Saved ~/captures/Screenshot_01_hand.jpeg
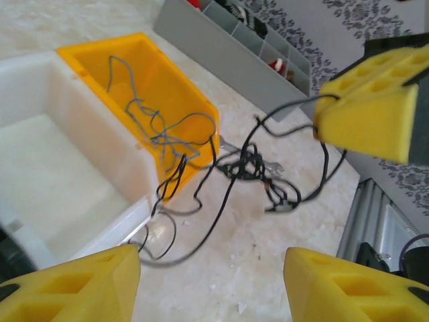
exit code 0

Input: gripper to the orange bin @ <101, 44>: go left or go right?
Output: left
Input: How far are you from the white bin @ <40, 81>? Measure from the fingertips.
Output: 25.0 cm
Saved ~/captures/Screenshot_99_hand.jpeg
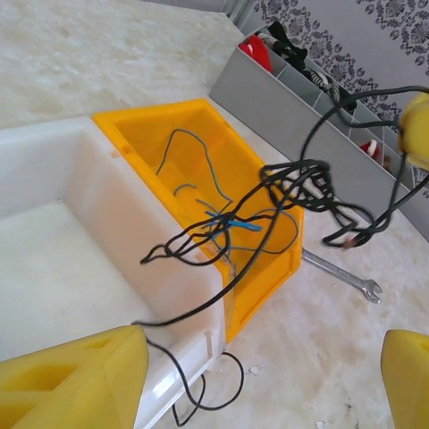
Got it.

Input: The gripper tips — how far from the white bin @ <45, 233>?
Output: 22.4 cm
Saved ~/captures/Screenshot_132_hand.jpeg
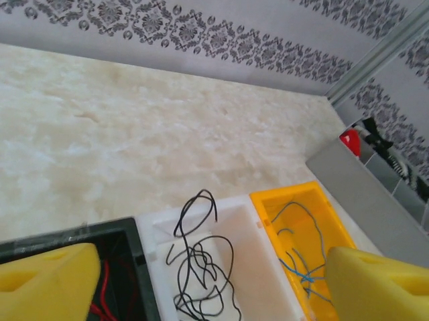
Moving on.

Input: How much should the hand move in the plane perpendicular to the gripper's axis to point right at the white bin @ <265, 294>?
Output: right by 5.0 cm / down by 14.7 cm
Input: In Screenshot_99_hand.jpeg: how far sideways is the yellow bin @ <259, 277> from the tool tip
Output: left by 0.4 cm
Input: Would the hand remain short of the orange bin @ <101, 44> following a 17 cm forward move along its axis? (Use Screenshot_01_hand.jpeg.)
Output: yep
